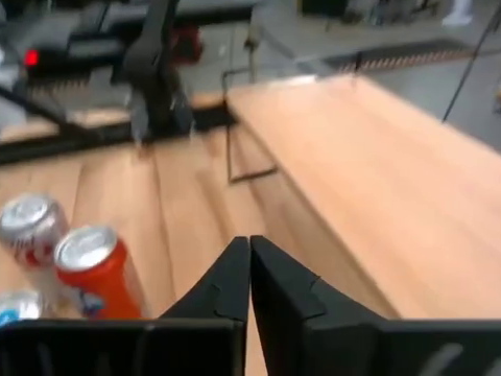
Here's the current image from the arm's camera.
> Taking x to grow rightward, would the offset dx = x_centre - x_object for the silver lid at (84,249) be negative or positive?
positive
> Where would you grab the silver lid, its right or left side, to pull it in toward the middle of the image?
right
